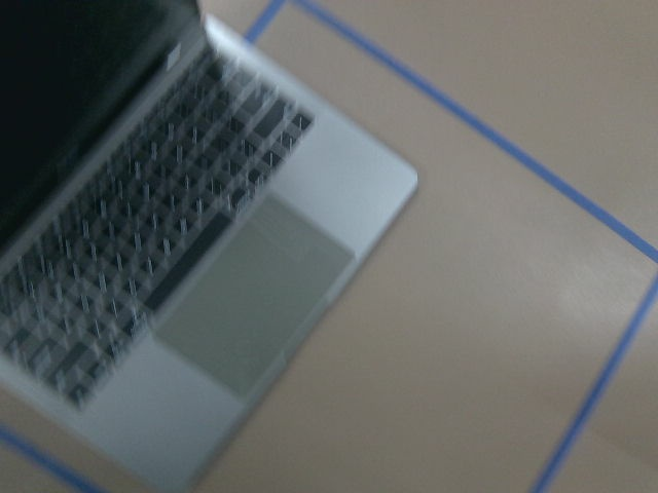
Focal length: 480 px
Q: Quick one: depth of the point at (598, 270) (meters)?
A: About 0.408 meters
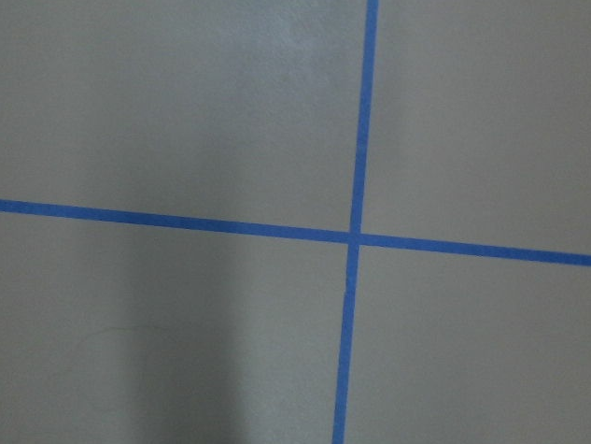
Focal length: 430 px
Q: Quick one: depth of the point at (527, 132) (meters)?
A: About 0.393 meters
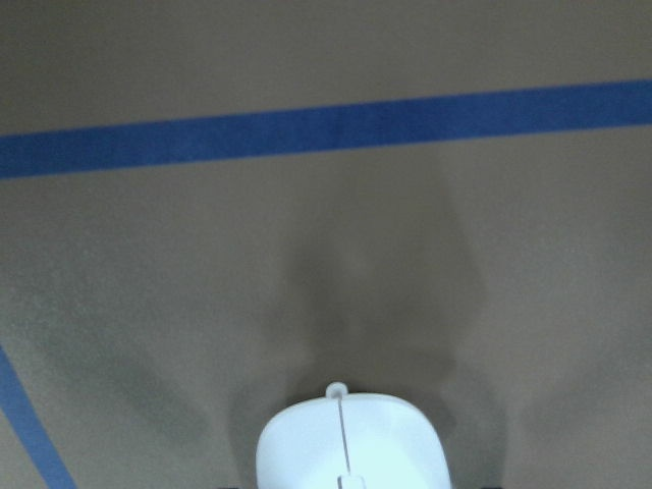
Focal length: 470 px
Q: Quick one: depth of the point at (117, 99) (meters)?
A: About 0.102 meters
